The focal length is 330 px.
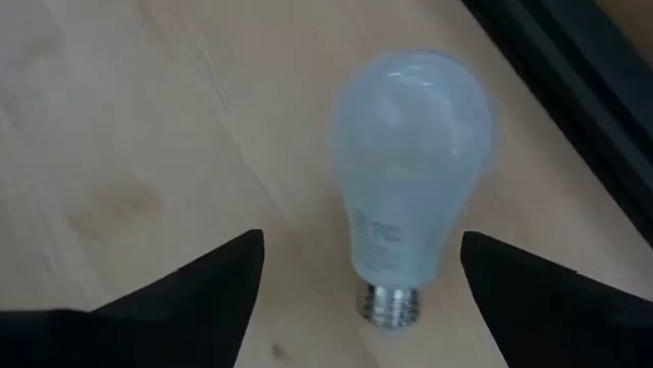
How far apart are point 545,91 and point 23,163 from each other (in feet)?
0.80

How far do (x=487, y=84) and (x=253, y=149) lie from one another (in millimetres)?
112

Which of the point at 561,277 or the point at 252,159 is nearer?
the point at 561,277

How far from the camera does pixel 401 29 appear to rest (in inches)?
6.14

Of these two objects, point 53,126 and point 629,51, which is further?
point 53,126

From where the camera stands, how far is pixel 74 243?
154 millimetres

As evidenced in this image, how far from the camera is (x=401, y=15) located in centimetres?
15.7

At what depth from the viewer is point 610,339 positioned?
0.06 metres

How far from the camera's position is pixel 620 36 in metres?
0.14

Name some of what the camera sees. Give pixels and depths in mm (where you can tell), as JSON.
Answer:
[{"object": "black frame bar", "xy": [571, 71], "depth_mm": 135}, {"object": "lightbulb", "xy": [408, 153]}]

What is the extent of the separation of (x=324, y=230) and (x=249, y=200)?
0.04 meters

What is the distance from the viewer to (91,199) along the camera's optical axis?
0.16 m

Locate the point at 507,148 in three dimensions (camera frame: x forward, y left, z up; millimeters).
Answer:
(148, -81, 17)

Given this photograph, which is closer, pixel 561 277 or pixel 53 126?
pixel 561 277

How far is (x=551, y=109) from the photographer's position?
0.15 meters

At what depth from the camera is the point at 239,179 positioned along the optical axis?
153 millimetres

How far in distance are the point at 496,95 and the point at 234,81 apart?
122 millimetres

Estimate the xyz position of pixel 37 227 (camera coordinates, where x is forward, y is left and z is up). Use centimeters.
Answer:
(15.6, 13.7, -2.0)
